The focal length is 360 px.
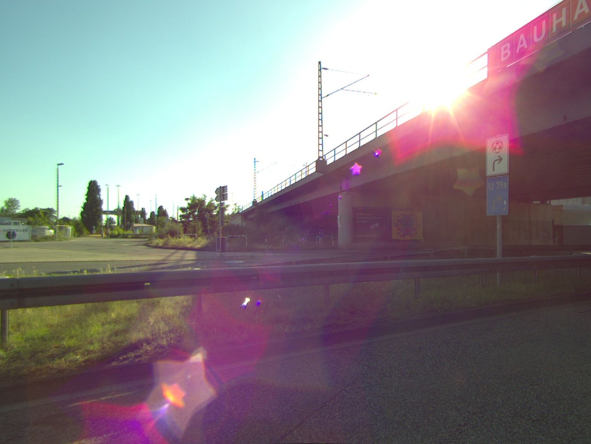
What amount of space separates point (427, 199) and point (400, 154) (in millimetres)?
13028

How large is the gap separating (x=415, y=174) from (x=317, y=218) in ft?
170

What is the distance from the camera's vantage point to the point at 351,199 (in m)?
30.7

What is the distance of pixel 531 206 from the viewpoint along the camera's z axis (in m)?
39.6

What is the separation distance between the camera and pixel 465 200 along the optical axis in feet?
117

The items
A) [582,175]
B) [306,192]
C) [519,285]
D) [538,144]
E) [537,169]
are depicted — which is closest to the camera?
[519,285]

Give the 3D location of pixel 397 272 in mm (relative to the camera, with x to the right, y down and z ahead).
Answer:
(1733, 812, 6067)

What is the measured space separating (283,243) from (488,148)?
21.4 m

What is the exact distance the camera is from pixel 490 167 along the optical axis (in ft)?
28.3

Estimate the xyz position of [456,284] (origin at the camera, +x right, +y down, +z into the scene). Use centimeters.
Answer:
(361, 134, 793)

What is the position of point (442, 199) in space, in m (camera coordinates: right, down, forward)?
(14.29, -2.05, 34.54)

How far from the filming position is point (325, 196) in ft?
138

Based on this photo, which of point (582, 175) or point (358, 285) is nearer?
point (358, 285)

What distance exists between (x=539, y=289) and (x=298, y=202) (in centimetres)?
4525

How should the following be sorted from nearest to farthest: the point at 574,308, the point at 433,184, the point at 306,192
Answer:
the point at 574,308, the point at 433,184, the point at 306,192

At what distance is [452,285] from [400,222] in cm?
2557

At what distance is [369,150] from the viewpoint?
24337 millimetres

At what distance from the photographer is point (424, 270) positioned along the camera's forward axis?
21.0 ft

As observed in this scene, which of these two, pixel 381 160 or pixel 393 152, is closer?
pixel 393 152

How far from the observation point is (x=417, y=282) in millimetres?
7679

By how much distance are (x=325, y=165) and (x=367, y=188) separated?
455cm

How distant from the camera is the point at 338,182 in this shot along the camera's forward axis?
103 feet

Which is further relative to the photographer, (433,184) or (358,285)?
(433,184)
